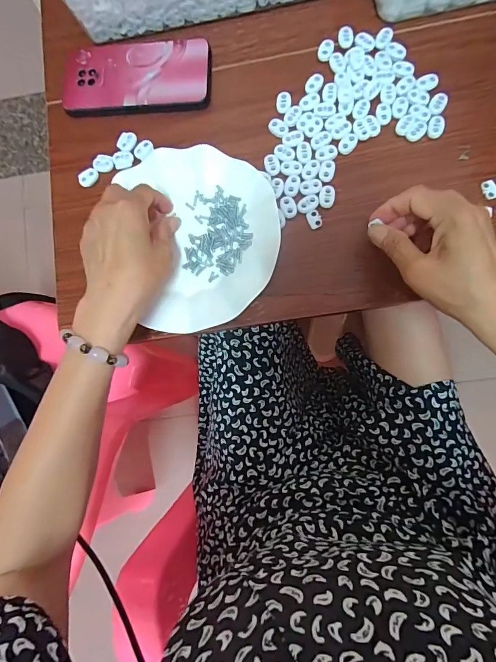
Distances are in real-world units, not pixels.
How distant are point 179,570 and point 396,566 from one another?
0.30 meters

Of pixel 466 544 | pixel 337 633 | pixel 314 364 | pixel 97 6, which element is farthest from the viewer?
pixel 314 364

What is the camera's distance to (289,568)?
234 mm

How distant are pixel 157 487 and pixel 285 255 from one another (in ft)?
2.36

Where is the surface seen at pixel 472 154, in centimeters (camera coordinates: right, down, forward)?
(22.5, -17.7, 37.1)

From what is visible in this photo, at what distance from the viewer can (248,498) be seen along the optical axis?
43.5 cm

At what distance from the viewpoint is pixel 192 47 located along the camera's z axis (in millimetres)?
404

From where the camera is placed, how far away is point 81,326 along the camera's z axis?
0.981 ft

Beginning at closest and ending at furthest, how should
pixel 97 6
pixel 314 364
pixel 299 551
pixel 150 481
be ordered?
pixel 299 551 → pixel 97 6 → pixel 314 364 → pixel 150 481

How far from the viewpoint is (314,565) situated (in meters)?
0.23

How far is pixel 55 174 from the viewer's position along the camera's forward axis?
0.41 meters

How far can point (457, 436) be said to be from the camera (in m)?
0.42

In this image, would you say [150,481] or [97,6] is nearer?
[97,6]

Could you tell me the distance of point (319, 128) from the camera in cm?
38.3

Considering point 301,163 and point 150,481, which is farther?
point 150,481

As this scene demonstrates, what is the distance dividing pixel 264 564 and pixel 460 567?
0.410ft

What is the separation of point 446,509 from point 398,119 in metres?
0.41

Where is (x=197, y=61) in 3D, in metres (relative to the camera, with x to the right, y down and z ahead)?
(-0.055, -0.292, 0.401)

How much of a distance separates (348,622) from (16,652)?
19.1cm

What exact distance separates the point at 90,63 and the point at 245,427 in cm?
45.5

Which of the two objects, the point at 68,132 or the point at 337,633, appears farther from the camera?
the point at 68,132

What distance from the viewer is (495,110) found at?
382mm

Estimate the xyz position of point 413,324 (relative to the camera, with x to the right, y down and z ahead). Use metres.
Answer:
(0.196, -0.007, 0.439)
